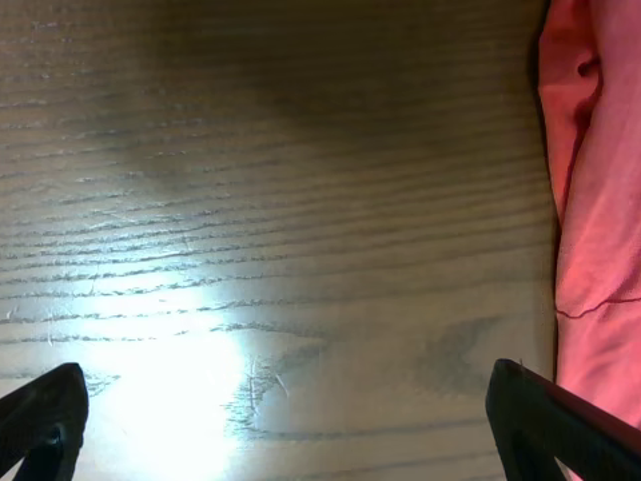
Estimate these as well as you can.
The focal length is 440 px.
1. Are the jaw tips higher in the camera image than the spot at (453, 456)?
Yes.
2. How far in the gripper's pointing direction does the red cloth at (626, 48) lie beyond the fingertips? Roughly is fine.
8 cm.
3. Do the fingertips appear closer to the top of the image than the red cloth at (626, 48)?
No.
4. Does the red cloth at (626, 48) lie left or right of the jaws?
Right.
